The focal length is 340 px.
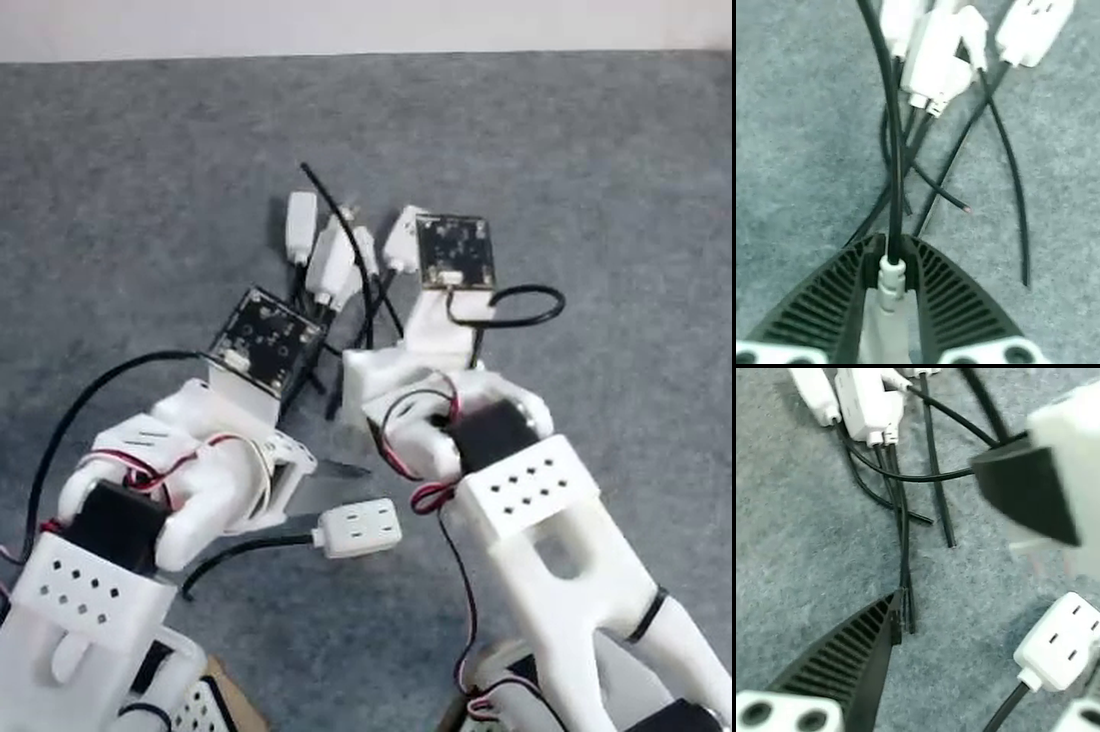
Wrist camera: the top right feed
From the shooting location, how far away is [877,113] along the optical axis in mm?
234

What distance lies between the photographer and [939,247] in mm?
205

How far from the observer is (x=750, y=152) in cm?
25.4

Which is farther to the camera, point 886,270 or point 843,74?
point 843,74

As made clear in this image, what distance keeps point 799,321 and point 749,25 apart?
0.277 meters

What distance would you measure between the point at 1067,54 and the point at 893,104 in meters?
0.147

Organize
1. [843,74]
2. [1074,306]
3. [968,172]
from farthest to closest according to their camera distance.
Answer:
[843,74] > [968,172] > [1074,306]

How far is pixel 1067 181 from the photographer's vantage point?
7.63 inches

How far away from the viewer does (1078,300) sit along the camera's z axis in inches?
7.11

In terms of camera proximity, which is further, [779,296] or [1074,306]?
[779,296]

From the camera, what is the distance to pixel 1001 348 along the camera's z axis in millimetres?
75

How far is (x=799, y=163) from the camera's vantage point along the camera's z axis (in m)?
0.241

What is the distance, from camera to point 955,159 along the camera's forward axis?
0.213m

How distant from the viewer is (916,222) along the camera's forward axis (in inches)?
8.31

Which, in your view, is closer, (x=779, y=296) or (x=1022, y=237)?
(x=1022, y=237)

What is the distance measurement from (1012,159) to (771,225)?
16.5 centimetres

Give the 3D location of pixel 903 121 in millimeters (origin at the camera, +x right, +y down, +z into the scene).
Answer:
(-10, -41, 227)

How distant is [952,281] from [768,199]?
0.598ft

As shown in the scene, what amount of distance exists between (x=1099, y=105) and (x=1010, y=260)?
4.05 inches

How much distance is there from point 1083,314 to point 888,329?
114 millimetres

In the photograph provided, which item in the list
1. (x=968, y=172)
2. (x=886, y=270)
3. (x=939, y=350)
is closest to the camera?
(x=939, y=350)

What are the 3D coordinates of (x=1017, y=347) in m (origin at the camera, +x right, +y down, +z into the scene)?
(0.022, 0.036, 0.075)

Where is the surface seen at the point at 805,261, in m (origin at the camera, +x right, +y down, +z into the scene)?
(-0.074, 0.052, 0.225)
